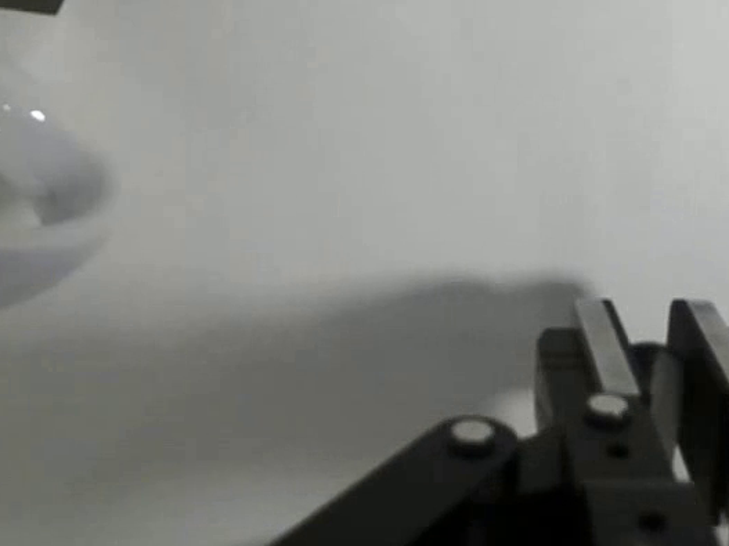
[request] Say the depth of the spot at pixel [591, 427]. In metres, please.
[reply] Somewhere near 0.122 m.
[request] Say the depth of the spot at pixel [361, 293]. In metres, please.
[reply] Somewhere near 0.198 m.
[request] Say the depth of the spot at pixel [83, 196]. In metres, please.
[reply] Somewhere near 0.193 m.
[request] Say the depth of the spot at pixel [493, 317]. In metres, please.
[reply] Somewhere near 0.195 m.
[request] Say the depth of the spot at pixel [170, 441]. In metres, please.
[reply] Somewhere near 0.209 m.
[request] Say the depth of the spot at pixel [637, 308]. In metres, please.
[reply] Somewhere near 0.191 m.
